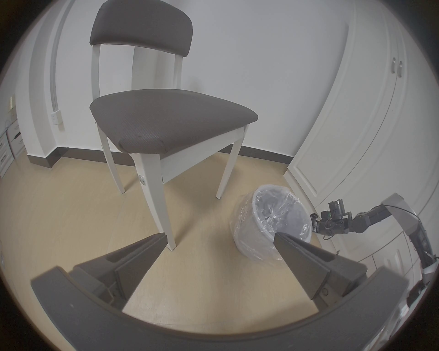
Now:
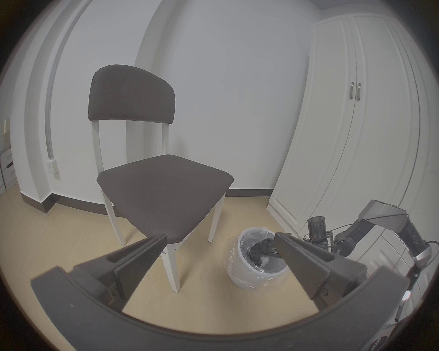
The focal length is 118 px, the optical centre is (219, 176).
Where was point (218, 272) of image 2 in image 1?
[221, 232]
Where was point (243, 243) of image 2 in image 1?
[259, 199]
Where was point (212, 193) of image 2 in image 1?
[229, 114]
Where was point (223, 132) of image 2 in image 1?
[247, 79]
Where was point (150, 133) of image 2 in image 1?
[162, 74]
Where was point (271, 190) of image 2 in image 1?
[291, 158]
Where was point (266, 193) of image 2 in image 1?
[285, 160]
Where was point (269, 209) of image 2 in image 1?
[286, 176]
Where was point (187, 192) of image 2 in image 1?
[194, 106]
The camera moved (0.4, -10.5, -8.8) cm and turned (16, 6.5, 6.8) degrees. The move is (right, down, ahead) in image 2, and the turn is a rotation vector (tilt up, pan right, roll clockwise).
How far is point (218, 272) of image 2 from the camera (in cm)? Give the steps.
Match in image 1: (221, 232)
Lens distortion: too large to triangulate
Depth ≈ 48.4 cm
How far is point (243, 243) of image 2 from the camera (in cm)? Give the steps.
Match in image 1: (259, 199)
Lens distortion: too large to triangulate
Depth ≈ 42.9 cm
